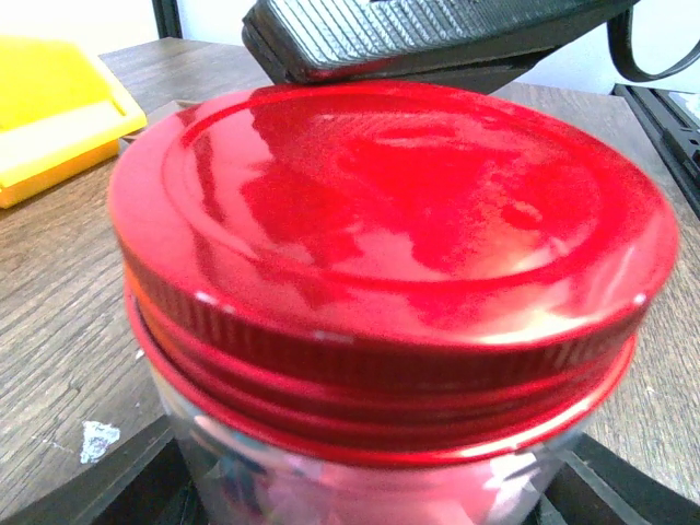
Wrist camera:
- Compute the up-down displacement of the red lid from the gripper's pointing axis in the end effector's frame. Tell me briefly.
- Roughly 5.3 centimeters up.
